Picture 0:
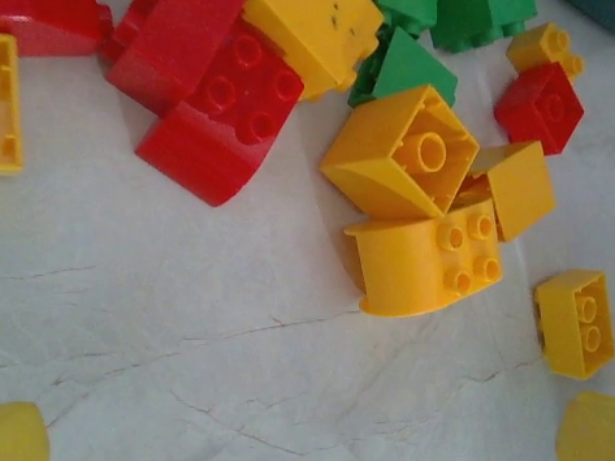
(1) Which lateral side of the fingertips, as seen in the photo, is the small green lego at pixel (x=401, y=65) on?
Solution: right
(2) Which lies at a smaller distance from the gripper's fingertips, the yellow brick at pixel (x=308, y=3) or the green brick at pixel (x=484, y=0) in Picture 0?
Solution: the yellow brick
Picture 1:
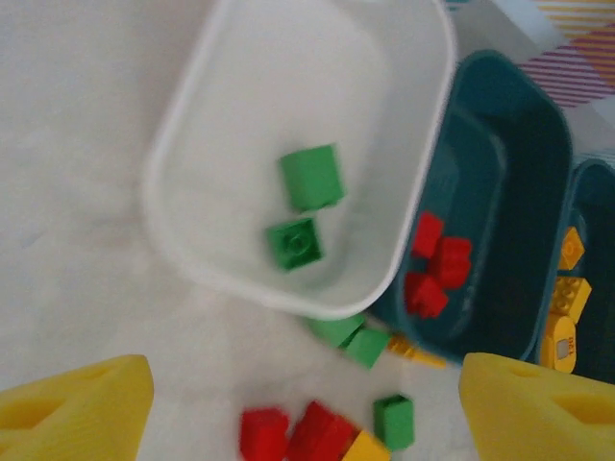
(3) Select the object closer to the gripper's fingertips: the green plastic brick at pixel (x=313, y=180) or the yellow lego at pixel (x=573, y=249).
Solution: the green plastic brick
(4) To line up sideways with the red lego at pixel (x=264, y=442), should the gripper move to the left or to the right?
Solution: left
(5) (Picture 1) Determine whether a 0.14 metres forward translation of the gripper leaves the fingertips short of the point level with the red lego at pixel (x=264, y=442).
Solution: nope
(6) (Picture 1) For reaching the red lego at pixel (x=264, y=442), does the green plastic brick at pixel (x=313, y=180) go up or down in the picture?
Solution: down
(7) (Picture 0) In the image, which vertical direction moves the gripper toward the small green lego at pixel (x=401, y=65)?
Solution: up
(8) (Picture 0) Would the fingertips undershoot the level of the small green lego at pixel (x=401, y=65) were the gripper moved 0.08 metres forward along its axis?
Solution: yep
